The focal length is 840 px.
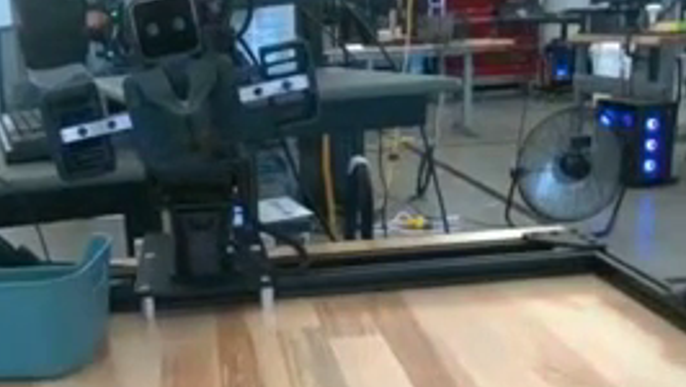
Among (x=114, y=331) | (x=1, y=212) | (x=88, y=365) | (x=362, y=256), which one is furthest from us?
(x=1, y=212)

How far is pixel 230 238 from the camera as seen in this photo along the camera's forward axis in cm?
77.3

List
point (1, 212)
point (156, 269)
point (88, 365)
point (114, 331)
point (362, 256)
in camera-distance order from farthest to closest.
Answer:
point (1, 212) → point (362, 256) → point (156, 269) → point (114, 331) → point (88, 365)

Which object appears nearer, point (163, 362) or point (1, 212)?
point (163, 362)

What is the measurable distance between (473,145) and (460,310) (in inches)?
151.55

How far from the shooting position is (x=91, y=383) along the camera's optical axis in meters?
0.588

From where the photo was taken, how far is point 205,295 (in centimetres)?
73.7

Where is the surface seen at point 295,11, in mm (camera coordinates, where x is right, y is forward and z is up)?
(-62, 1075, 220)

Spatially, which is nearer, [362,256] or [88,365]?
[88,365]

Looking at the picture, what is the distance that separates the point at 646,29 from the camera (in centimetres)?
428.9

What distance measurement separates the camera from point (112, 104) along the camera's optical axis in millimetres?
613

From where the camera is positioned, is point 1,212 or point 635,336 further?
point 1,212

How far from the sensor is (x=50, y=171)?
3.431ft

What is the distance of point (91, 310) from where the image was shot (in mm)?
622

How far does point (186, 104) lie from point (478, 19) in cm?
435.8

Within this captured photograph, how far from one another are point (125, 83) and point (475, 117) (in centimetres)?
444.5

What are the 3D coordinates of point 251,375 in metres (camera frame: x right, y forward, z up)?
(-0.067, 0.601, -0.131)

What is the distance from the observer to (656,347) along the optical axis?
638 mm

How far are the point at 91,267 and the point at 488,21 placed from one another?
431.4 cm

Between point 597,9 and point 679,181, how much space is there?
3.218 ft

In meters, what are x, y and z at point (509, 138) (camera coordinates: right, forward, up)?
(0.853, 4.597, 0.275)

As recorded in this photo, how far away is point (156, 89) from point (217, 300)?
25.1 cm

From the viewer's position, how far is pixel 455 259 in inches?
32.42
